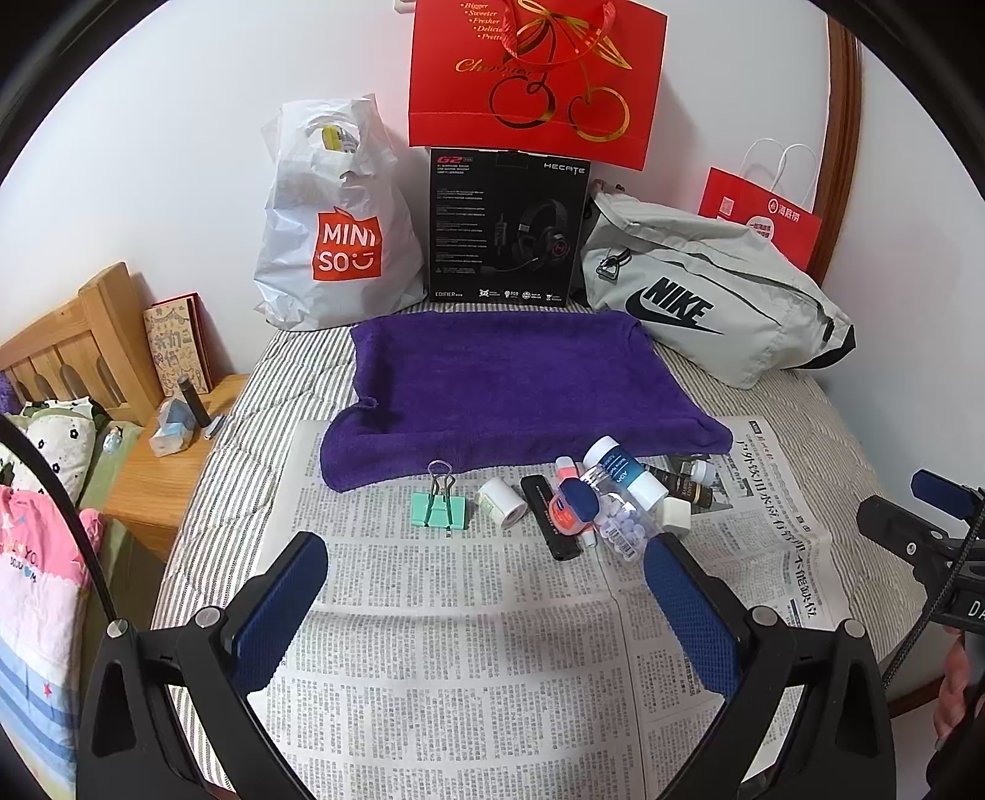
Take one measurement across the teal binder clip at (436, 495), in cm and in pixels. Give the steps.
Physical size ≈ 3.8 cm
Edge pixels: (413, 494), (460, 496)
Size in pixels = sqrt((460 - 413)^2 + (496 - 494)^2) = 47 px
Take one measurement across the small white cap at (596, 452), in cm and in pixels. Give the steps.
Physical size ≈ 3.4 cm
Edge pixels: (583, 464), (612, 438)
Size in pixels = sqrt((612 - 583)^2 + (464 - 438)^2) = 39 px
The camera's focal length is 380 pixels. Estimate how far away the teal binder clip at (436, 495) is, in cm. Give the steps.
Distance from the camera = focal length * physical size / size in pixels = 380 * 3.8 / 47 = 30.7 cm
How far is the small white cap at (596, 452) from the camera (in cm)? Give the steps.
Distance from the camera = focal length * physical size / size in pixels = 380 * 3.4 / 39 = 33.1 cm
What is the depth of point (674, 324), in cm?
46.1
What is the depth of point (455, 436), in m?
0.31
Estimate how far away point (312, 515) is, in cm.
28.7
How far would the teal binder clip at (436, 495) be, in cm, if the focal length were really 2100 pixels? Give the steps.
Distance from the camera = focal length * physical size / size in pixels = 2100 * 3.8 / 47 = 169.8 cm
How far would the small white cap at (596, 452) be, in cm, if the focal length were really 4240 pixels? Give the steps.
Distance from the camera = focal length * physical size / size in pixels = 4240 * 3.4 / 39 = 369.6 cm
